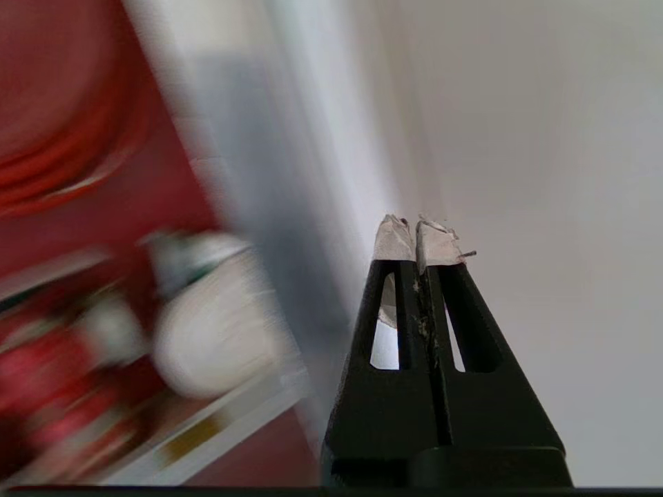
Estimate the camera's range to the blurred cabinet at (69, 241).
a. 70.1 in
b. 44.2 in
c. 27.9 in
c
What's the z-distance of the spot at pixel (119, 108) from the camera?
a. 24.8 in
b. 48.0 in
a
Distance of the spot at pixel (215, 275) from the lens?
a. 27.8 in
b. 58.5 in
a
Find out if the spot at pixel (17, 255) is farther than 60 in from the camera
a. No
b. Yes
a
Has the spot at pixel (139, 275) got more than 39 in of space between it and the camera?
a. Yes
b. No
b
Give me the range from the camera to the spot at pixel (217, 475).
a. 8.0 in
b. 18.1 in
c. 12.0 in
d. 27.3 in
d
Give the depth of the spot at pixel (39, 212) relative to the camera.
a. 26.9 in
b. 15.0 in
a
